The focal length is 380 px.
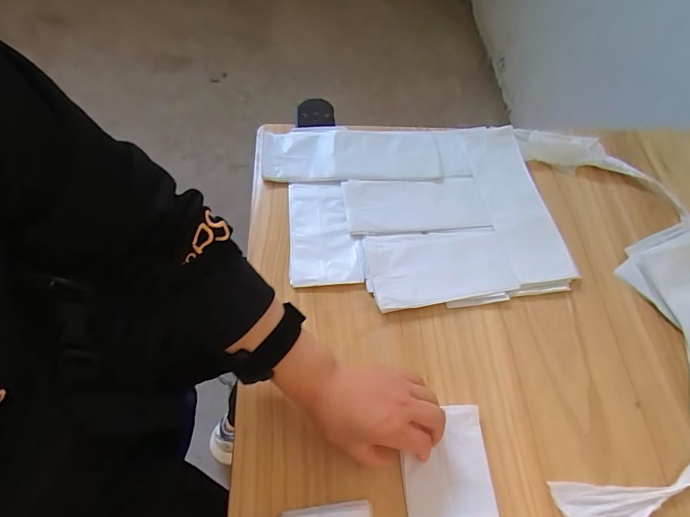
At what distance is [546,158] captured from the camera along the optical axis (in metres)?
0.585

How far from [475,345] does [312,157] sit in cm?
32.9

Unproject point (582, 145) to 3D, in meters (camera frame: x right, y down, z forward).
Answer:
(0.362, -0.173, 0.579)

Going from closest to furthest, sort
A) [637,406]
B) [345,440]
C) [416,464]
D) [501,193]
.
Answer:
[345,440] < [416,464] < [637,406] < [501,193]

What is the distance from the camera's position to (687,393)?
0.422 metres

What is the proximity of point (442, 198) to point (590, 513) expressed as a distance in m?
0.378

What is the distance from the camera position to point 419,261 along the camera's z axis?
1.555 ft

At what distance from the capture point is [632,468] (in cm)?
38.2

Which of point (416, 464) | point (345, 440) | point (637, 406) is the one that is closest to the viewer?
point (345, 440)

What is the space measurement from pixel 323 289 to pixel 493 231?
243mm

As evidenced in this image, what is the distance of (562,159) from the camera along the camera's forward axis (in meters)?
0.586

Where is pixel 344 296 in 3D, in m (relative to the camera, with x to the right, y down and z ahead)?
(-0.001, 0.045, 0.451)

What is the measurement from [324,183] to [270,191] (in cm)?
7.6

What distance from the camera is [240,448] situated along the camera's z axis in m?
0.371

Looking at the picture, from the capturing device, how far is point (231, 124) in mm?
1428

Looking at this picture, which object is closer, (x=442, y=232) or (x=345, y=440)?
(x=345, y=440)

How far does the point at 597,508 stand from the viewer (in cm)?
36.1

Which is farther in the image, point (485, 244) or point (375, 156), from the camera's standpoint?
point (375, 156)

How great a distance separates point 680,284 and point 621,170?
0.197 meters

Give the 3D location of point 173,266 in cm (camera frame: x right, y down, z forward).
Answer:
(-12.9, 0.6, 28.6)

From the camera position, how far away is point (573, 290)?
1.584 ft

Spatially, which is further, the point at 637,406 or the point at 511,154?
the point at 511,154

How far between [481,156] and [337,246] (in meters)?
0.269
